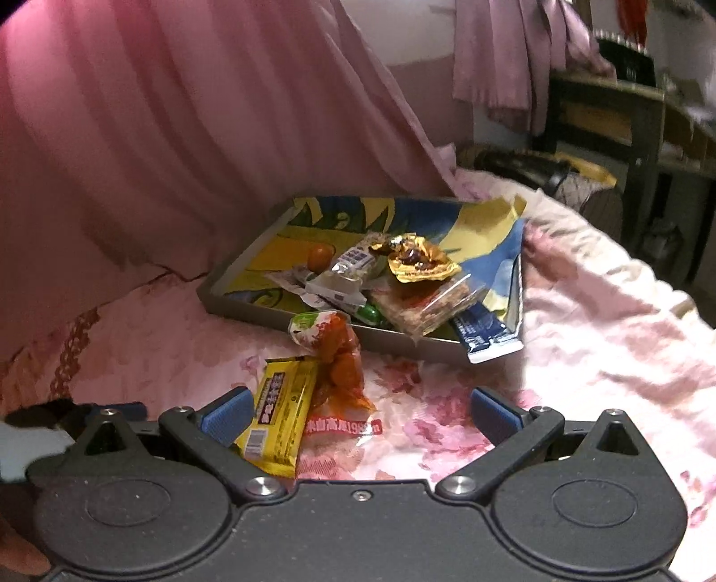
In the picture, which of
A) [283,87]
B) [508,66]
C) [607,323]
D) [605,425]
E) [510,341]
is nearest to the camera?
[605,425]

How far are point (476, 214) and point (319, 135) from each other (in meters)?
0.270

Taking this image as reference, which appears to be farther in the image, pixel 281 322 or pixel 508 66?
pixel 508 66

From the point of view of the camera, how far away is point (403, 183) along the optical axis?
0.477 metres

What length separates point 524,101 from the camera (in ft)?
1.774

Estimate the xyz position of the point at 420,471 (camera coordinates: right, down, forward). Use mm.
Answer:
(43, 118, 220)

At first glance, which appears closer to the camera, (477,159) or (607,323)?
(607,323)

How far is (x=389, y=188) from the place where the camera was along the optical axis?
49.1 centimetres

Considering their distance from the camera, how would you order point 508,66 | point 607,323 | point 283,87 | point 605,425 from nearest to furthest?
1. point 605,425
2. point 607,323
3. point 283,87
4. point 508,66

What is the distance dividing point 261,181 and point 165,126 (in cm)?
19.9

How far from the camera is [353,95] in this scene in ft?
1.281

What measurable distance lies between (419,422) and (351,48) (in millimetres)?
470

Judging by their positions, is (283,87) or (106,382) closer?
(106,382)

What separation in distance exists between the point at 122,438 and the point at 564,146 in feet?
3.043

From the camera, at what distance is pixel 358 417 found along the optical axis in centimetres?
25.7

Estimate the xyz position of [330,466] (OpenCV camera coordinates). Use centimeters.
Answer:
(-2.3, 11.6, 22.6)

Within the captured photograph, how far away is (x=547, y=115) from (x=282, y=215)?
692 millimetres

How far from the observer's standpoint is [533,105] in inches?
23.90

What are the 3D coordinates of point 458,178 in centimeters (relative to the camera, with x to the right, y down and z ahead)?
(15.5, -21.0, 49.5)

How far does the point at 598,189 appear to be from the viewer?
412 millimetres

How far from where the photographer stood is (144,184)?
429 mm

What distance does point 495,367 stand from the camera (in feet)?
0.955

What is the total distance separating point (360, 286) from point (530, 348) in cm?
17.7
